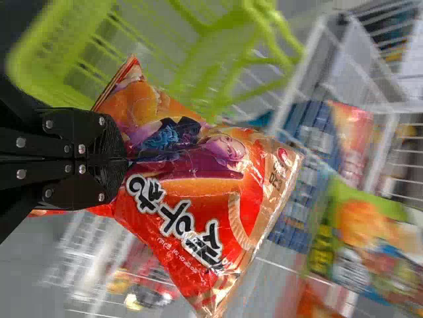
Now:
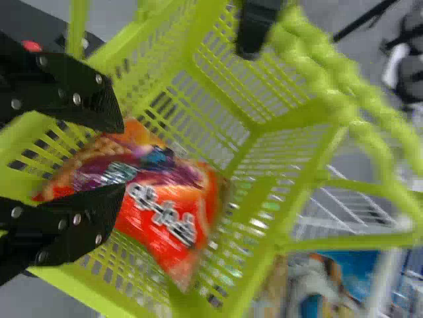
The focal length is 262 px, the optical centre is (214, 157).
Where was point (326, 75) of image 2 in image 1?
out of view
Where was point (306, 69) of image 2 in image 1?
out of view
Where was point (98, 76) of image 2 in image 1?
on the gripper
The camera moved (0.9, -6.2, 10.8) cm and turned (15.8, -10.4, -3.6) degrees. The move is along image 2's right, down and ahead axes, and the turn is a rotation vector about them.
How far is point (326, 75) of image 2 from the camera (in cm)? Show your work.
Match in image 1: out of view, so can't triangulate
Estimated depth ≈ 12.3 cm
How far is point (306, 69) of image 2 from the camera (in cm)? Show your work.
Match in image 1: out of view, so can't triangulate
Estimated depth ≈ 12.0 cm
